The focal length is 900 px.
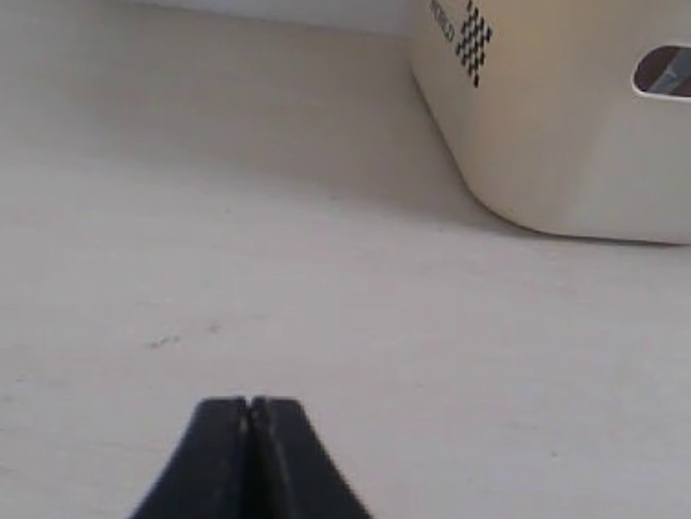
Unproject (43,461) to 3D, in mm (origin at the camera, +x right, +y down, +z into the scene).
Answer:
(-107, 71, 314)

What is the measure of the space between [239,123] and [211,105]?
0.024 metres

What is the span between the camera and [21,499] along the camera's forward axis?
30.0cm

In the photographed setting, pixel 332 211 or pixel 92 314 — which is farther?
pixel 332 211

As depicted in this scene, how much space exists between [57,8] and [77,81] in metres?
0.108

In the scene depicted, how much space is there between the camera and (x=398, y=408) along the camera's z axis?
0.371 metres

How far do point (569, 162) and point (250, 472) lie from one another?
391 millimetres

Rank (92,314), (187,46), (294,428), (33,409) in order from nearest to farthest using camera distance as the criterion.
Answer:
(294,428)
(33,409)
(92,314)
(187,46)

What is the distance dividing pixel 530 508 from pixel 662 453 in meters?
0.072

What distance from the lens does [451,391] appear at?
38.6 cm

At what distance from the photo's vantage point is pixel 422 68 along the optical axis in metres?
0.597

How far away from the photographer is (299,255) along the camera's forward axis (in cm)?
43.8

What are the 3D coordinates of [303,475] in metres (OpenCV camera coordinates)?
(-0.004, 0.022, 0.095)

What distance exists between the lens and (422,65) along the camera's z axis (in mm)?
597

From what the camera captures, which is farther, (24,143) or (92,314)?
(24,143)

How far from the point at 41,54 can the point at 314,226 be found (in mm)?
228

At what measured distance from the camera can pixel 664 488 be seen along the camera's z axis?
1.210ft

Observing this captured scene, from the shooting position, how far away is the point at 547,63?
17.19 inches

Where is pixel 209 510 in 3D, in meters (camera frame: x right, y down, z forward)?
(-0.013, 0.024, 0.087)

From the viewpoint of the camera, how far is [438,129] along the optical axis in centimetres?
57.1

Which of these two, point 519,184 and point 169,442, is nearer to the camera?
point 169,442

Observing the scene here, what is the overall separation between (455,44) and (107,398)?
30.1 cm

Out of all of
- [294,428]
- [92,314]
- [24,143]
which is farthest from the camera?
[24,143]
